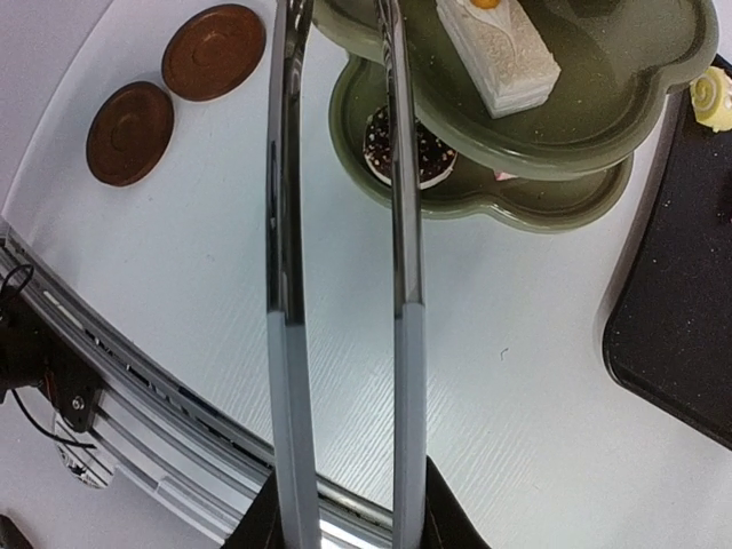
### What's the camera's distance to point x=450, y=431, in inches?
Roughly 11.2 inches.

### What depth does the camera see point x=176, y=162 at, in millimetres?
Roughly 324 millimetres.

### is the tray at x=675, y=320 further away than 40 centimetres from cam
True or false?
False

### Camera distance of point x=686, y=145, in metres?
Around 0.260 metres.

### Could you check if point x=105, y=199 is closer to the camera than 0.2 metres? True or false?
False

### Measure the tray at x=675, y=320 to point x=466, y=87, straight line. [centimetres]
It comes to 27.2 centimetres.

